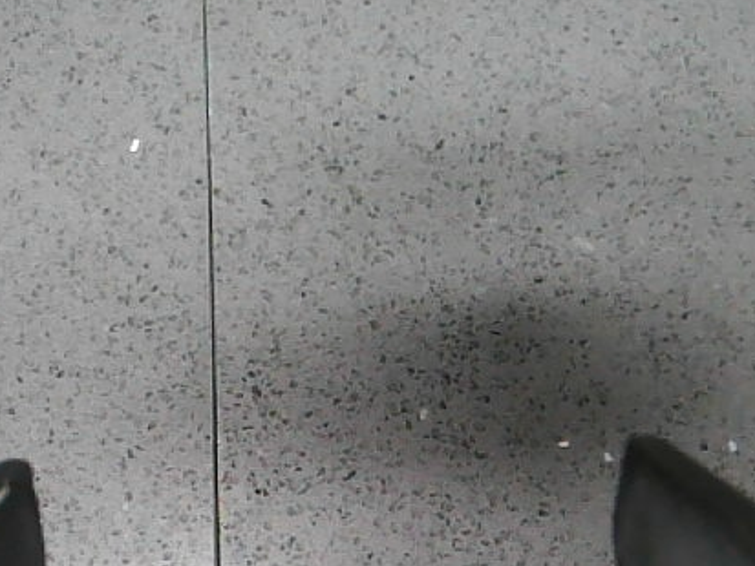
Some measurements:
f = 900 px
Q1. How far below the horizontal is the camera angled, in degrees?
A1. 79

